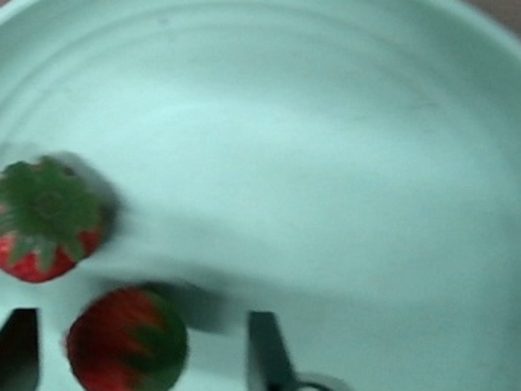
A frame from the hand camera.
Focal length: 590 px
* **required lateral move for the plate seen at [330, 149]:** right
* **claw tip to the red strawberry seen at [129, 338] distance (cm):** 1.2
